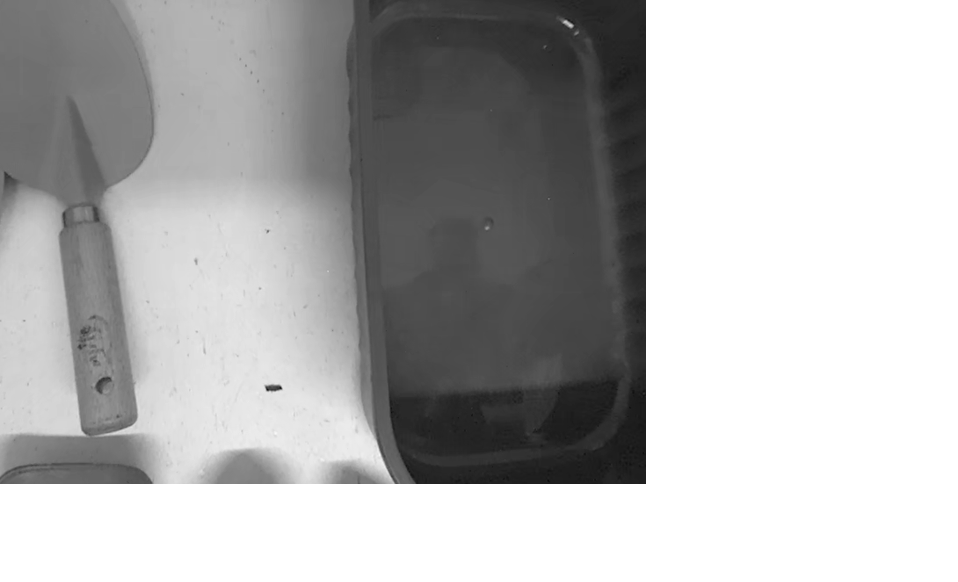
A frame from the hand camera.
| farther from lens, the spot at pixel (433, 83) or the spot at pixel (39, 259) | The spot at pixel (433, 83) |
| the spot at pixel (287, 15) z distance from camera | 29 cm |
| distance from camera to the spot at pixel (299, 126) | 29 cm |
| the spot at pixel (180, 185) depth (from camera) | 27 cm |
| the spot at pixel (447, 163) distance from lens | 30 cm |
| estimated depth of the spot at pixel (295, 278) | 28 cm |
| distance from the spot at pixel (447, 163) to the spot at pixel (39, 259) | 20 cm |
